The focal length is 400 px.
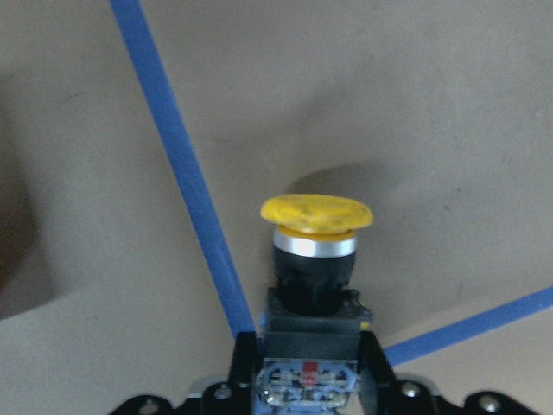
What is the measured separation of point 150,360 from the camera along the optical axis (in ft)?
0.539

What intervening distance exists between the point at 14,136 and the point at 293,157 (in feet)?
0.337

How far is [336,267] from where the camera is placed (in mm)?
139

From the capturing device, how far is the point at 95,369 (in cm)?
16.2

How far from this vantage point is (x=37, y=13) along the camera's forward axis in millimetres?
139

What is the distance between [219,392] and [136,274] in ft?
0.218

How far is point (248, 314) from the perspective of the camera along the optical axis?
0.547 feet

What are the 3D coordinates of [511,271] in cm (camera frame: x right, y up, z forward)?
(10.4, -2.9, 17.9)

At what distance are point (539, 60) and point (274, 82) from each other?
0.366 ft

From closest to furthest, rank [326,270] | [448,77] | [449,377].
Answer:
[326,270]
[448,77]
[449,377]

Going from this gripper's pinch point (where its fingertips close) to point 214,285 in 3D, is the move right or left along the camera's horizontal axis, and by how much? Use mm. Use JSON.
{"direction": "left", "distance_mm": 38}

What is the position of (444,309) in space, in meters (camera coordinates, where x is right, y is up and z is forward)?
(0.073, -0.046, 0.178)

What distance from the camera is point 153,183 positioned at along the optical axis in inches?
6.03

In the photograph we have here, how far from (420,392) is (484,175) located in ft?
0.329

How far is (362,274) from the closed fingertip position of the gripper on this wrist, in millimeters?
39

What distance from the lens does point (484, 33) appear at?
0.527 feet

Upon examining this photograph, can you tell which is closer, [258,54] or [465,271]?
[258,54]

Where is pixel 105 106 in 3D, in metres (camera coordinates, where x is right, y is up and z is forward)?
(-0.064, 0.037, 0.147)

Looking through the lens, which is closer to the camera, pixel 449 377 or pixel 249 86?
pixel 249 86

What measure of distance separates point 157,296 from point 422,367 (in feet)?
0.399

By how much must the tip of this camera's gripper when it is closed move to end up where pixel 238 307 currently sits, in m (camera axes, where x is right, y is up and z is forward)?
(-0.029, 0.017, 0.005)

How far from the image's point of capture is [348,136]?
0.526ft

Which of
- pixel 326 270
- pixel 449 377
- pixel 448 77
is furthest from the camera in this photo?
pixel 449 377

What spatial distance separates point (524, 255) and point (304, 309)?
0.108 meters

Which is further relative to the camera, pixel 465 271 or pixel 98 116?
pixel 465 271

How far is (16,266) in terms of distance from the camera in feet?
0.497

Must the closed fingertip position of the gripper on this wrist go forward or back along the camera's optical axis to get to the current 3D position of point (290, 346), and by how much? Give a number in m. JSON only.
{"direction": "back", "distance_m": 0.021}
